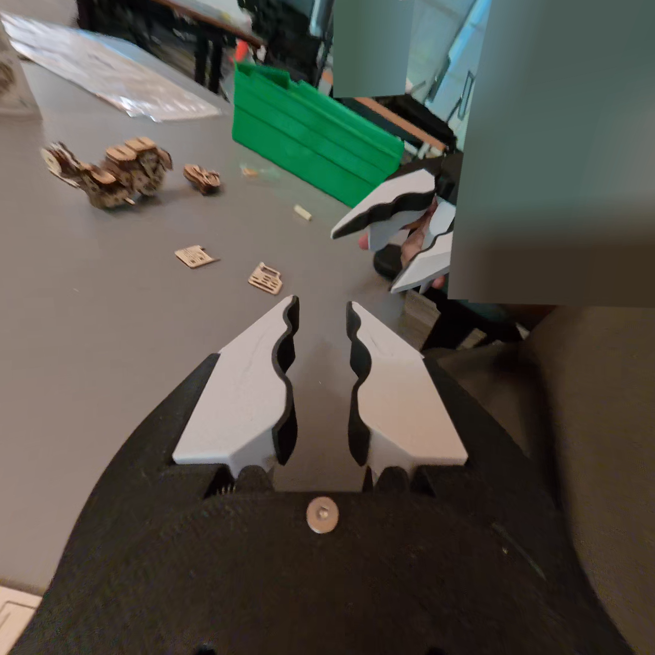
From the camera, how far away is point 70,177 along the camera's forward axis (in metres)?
0.20

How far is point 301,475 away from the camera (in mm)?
165

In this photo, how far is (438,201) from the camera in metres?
0.24

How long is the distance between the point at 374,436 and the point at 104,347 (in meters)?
0.18

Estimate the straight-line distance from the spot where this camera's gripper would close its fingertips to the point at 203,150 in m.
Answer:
0.39

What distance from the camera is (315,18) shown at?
37.05 inches

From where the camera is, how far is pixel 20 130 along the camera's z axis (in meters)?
0.27

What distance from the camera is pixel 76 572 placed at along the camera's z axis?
4.6 centimetres

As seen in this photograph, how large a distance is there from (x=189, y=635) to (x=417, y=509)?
39 millimetres

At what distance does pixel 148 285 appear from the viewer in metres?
0.21

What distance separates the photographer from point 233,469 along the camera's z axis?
6.3cm

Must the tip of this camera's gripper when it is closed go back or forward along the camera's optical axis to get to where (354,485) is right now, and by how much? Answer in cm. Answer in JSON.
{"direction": "forward", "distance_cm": 2.1}

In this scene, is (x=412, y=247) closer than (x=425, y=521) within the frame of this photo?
No

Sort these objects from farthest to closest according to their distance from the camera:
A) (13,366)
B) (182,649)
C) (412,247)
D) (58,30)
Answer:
(58,30)
(412,247)
(13,366)
(182,649)

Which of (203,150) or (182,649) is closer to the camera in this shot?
(182,649)

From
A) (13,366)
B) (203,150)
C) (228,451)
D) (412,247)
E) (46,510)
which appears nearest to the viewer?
(228,451)

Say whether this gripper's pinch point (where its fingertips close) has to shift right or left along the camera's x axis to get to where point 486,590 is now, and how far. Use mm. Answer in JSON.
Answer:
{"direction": "right", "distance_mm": 24}

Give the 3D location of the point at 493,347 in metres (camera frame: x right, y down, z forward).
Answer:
(0.174, 0.021, 0.289)

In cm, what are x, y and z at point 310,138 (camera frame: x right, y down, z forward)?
(-2.6, -30.0, 43.7)

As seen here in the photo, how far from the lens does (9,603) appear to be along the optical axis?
0.10 metres

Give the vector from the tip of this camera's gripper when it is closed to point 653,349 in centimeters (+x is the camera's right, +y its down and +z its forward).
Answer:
(18.2, 2.7, 0.1)

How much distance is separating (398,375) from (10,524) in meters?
0.16

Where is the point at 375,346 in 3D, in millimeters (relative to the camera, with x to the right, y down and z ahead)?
(17, 7, 100)

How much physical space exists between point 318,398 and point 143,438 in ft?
0.48

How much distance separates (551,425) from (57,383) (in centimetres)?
29.0

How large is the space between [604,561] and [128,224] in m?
0.38

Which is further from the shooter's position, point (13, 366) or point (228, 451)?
point (13, 366)
